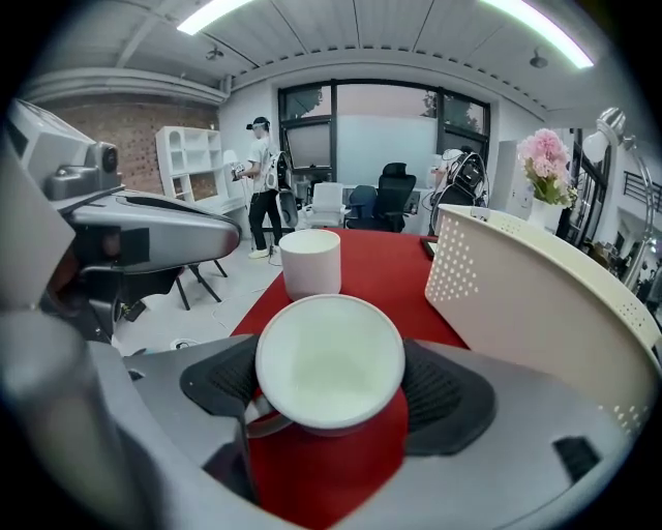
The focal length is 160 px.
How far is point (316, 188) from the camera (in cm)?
226.4
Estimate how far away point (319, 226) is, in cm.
217.7
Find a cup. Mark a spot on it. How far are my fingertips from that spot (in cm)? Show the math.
Where the fingertips would meet: pixel (321, 335), depth ≈ 10.7 cm
Cup: pixel (308, 253), depth ≈ 17.2 cm
Ahead = object depth - fingertip depth = 17.2 - 10.7 = 6.5 cm
Right of the fingertips ≈ -1.8 cm
Down from the fingertips ≈ -6.3 cm
Straight-line distance = √(ahead² + right² + down²) = √(6.5² + (-1.8)² + (-6.3)²) = 9.2 cm
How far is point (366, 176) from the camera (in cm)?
235.5
